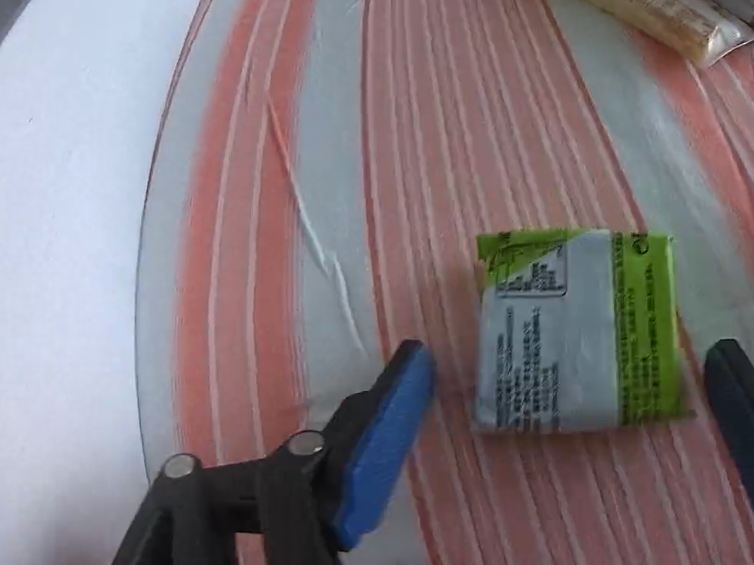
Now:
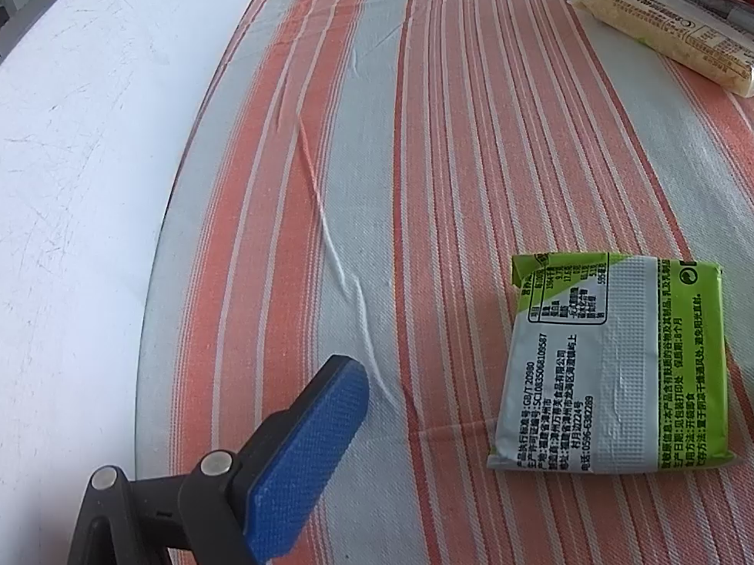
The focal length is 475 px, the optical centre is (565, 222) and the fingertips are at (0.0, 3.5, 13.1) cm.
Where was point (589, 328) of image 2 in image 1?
[551, 300]
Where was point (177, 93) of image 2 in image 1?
[146, 77]
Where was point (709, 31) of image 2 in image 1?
out of view
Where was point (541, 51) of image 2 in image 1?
[503, 19]
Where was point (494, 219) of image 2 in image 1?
[460, 194]
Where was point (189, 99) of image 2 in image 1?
[158, 82]
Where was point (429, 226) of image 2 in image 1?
[399, 202]
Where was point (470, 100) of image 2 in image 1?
[434, 72]
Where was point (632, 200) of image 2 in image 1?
[590, 172]
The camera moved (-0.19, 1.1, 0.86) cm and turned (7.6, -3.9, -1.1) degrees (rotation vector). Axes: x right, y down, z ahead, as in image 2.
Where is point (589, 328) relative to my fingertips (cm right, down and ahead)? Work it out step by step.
Same point in image 1: (551, 300)
Lens distortion: small
With the camera's turn undone = (551, 300) rotated by (-7.6, 3.9, 1.1) degrees = (581, 367)
Parallax in y = 367 - 328 = 39 px
Pixels from centre = 367 - 222 = 145 px
Depth = (focal length * move down - pixels from centre * move ahead) / parallax = (475 * 1.1 - 145 * 0.86) / 39 = (522.5 - 124.7) / 39 = 397.8 / 39 = 10.2 cm
Right of the camera = (x - centre x) * depth / focal length = (589 - 565) * 10.2 / 475 = 0.5 cm
Down from the camera = (y - centre y) * depth / focal length = (328 - 222) * 10.2 / 475 = 2.3 cm
From the fingertips = (right, down, depth) - fingertips = (0.5, 2.3, 10.2) - (0.0, 3.5, 13.1) = (0.5, -1.2, -2.9) cm
Between the fingers? no
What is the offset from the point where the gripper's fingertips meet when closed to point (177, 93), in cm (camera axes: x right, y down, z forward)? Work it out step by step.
Same point in image 1: (146, 77)
Lens distortion: too large to triangulate
Depth: about 16.4 cm
Right of the camera: about -18.6 cm
Down from the camera: about -6.2 cm
From the fingertips = (right, down, depth) - fingertips = (-18.6, -6.2, 16.4) - (0.0, 3.5, 13.1) = (-18.6, -9.7, 3.3) cm
Between the fingers? no
